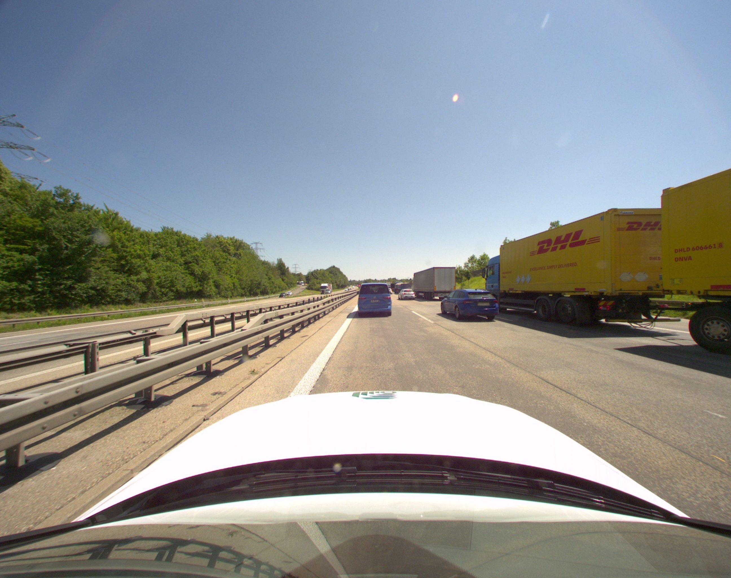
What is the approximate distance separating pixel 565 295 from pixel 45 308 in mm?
38971

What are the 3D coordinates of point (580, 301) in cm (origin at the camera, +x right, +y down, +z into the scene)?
(782, 52, 1020)

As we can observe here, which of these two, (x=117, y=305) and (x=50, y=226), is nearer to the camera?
(x=50, y=226)

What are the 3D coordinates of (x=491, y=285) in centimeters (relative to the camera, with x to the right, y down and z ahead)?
(770, -14, 1747)

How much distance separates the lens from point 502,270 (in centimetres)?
1582

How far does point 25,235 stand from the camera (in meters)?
22.7

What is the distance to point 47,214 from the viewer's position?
24.4 meters

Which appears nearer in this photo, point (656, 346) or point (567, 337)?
point (656, 346)

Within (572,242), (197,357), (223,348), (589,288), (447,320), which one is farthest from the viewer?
(447,320)

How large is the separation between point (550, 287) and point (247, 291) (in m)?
77.5

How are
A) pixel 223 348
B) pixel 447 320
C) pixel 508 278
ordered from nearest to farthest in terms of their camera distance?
pixel 223 348
pixel 447 320
pixel 508 278

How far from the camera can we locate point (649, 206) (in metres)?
8.59

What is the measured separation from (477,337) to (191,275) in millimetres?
51798

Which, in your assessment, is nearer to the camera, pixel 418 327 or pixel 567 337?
pixel 567 337

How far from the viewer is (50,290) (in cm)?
2336

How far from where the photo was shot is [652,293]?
355 inches

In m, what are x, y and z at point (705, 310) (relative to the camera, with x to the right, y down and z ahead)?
(7.72, 0.53, 6.30)

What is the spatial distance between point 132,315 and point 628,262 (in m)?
36.3

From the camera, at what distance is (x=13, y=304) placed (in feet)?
69.9

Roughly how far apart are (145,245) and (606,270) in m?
46.4

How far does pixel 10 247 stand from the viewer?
2212 centimetres

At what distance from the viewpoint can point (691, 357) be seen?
5620 millimetres

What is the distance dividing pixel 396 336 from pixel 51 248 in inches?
1335
